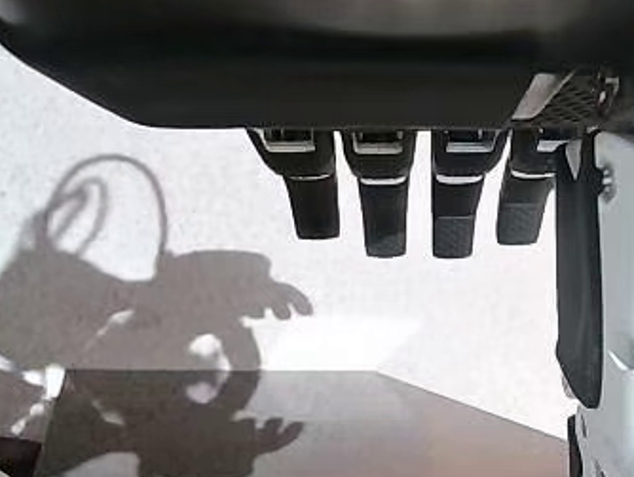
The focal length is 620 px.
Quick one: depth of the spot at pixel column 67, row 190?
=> Close to 562 mm.
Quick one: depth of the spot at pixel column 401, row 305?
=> Close to 629 mm.
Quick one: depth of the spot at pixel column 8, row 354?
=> Close to 520 mm.
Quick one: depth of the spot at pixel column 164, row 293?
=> Close to 563 mm.
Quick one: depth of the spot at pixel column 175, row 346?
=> Close to 554 mm.
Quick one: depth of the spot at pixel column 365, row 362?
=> Close to 601 mm.
